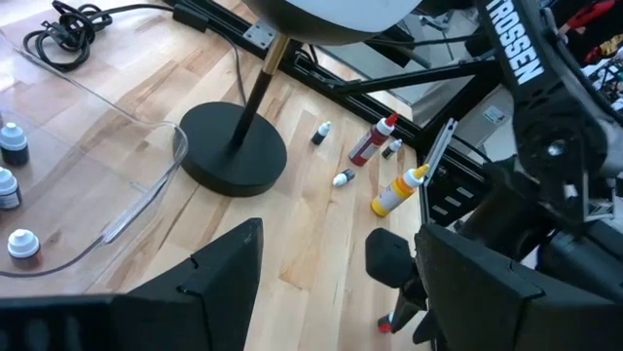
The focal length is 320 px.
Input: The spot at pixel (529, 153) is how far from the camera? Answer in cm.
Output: ~24.4 cm
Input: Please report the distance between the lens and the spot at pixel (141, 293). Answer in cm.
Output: ~5.9 cm
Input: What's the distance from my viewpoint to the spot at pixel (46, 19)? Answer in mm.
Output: ~430 mm
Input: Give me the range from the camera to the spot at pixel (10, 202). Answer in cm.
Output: ~27.4 cm
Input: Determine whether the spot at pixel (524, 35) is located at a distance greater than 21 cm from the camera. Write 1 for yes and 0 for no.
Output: 1
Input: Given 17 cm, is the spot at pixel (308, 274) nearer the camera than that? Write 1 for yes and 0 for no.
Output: 0
